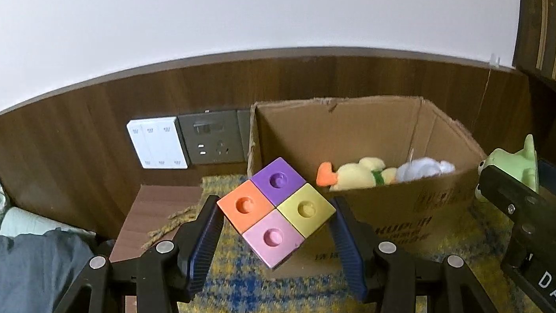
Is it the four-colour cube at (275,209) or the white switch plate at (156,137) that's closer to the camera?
the four-colour cube
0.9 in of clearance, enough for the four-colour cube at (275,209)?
no
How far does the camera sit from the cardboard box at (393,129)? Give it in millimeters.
~310 mm
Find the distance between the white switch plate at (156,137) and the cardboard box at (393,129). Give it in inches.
~13.5 in
